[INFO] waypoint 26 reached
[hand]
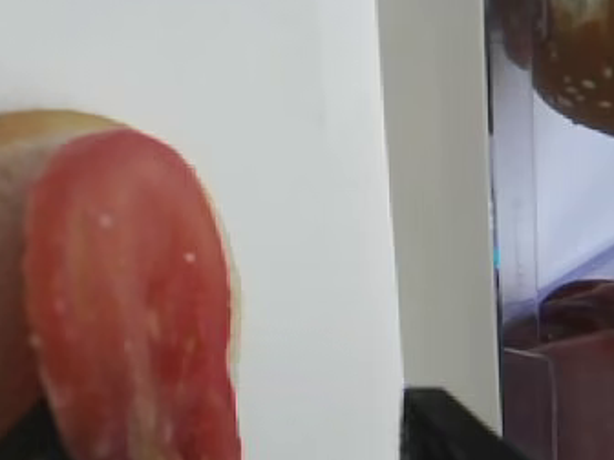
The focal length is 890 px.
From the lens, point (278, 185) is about 199 mm away.
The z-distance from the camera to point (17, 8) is 147 mm.
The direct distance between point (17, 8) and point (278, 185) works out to 72 mm.
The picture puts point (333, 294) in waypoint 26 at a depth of 218 mm.
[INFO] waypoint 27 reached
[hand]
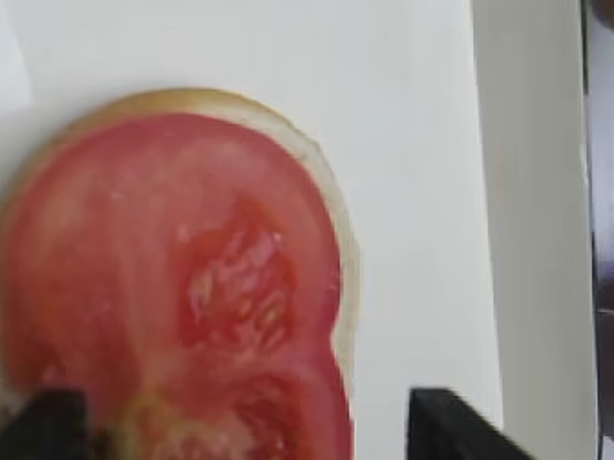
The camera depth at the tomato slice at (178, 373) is 138 mm.
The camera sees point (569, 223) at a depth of 231 mm.
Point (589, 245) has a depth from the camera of 231 mm.
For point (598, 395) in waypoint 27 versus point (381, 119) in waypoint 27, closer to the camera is point (381, 119) in waypoint 27.
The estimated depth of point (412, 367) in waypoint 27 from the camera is 224 mm.
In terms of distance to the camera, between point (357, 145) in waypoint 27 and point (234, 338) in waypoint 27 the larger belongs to point (357, 145) in waypoint 27.
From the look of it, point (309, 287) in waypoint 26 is 210 mm from the camera.
